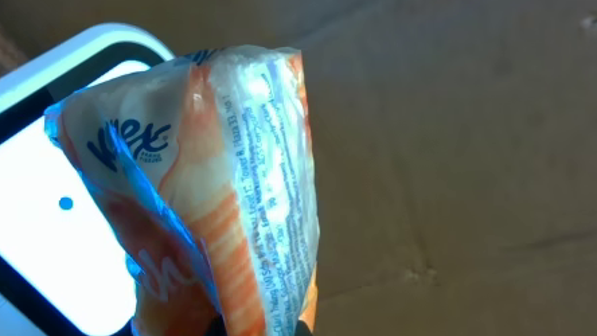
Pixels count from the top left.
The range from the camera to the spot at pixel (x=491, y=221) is 21 cm.
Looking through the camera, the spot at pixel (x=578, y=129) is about 18 cm away.
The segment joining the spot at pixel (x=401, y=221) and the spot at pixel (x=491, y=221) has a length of 4 cm.
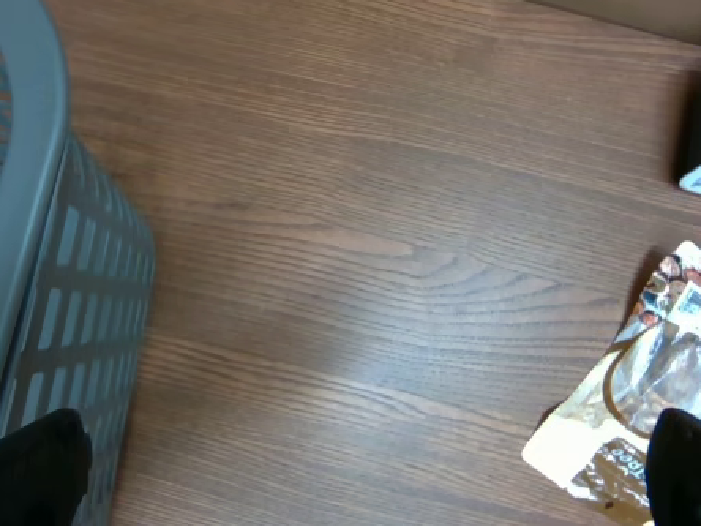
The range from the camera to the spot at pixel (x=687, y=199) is 47 cm.
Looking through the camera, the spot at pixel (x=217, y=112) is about 45 cm away.
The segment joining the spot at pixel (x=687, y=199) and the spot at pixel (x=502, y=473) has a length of 30 cm.
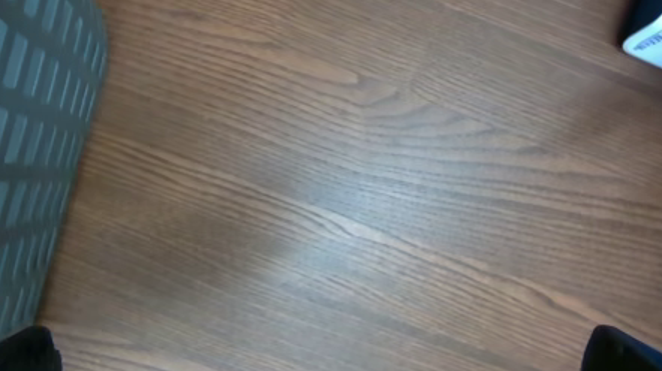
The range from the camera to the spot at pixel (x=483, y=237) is 45 cm.
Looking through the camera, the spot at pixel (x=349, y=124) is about 43 cm away.
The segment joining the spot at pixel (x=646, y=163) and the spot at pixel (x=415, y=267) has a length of 24 cm.
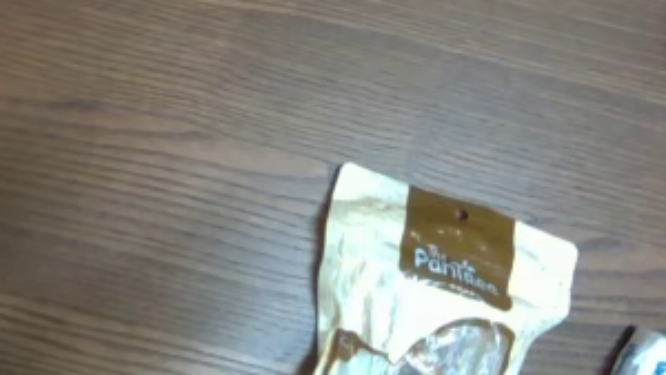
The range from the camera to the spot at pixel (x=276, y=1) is 45 cm.
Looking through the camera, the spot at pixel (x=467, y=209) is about 45 cm away.
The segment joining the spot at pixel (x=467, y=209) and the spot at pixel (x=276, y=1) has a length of 17 cm.
